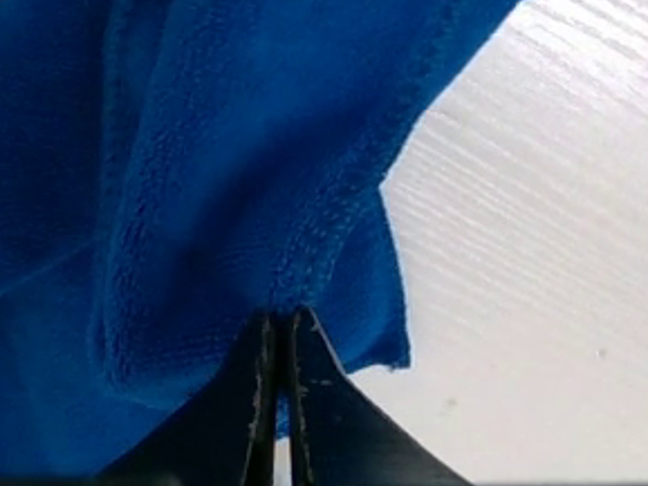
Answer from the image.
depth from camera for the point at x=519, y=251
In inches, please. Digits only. 9
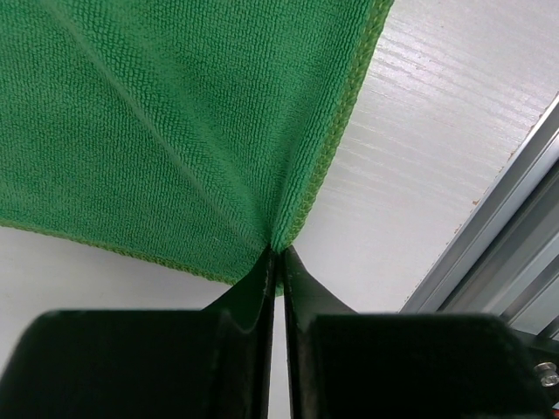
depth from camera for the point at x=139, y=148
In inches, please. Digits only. 5
